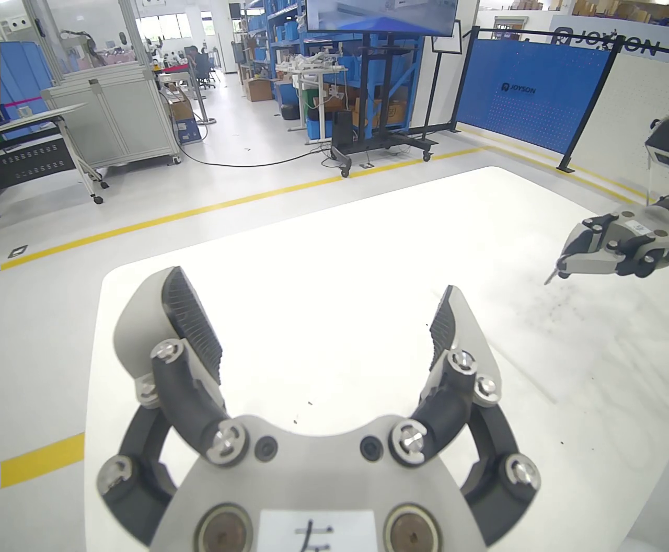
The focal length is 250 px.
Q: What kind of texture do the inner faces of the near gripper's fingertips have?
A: Ridged
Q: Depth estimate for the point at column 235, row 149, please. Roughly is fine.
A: 3043 millimeters.
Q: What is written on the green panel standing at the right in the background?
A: The panel is blue rather than green, and it says JOYSON.
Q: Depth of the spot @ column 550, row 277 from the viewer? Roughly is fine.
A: 387 millimeters.
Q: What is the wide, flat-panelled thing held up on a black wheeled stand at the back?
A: A display screen
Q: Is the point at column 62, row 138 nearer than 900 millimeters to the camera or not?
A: No.
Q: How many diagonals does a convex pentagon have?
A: A convex pentagon has five diagonals.
